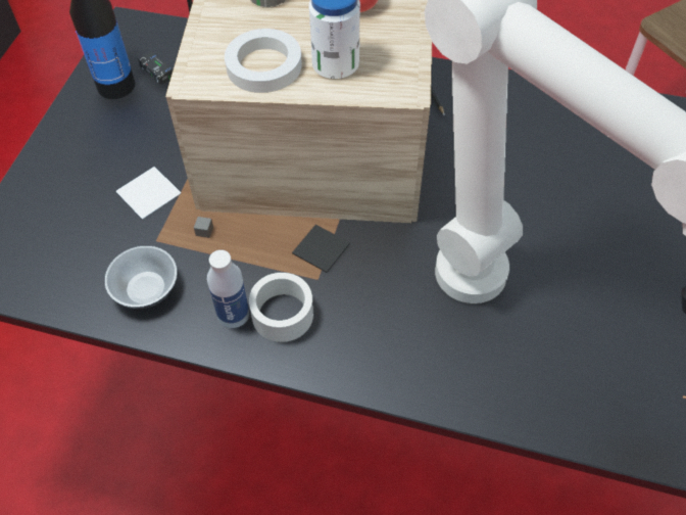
The box at (155, 67) or the bottle at (227, 290): which one is nearer the camera?
bottle
The spot at pixel (499, 24) or the tile at (321, 248): which one is nearer the camera?
spot at pixel (499, 24)
The spot at pixel (61, 392) or the spot at pixel (259, 325): which one is nearer the camera?
spot at pixel (259, 325)
The spot at pixel (110, 74) or the spot at pixel (365, 45): which one is nearer the camera?
spot at pixel (365, 45)
How far back from the lens is the spot at pixel (556, 414), in meters? Leave out the unit.
1.14
How far is it from the spot at pixel (209, 187) over to the tile at (321, 248), in meters? Leave out the unit.
0.21
What's the camera depth reading for the spot at pixel (209, 187), in meters? Leave out the unit.
1.30
